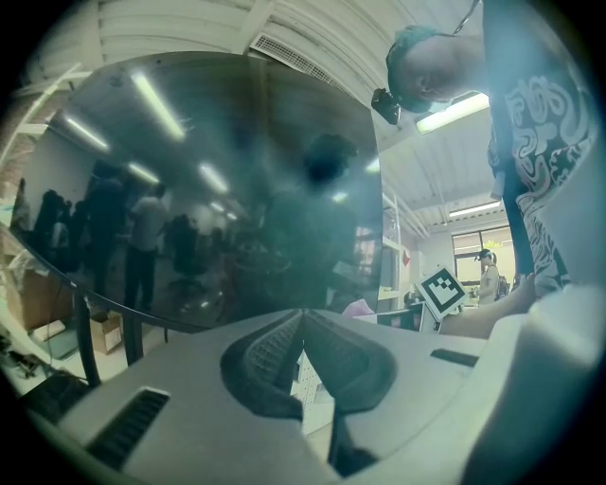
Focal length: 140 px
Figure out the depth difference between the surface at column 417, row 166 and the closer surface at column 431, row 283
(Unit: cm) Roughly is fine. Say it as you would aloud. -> one hundred seventy-six centimetres
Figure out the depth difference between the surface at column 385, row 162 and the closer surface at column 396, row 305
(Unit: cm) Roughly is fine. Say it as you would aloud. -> eighty-six centimetres
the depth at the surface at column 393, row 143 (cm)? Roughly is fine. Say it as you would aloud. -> one hundred sixty centimetres
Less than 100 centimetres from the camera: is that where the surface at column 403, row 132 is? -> no
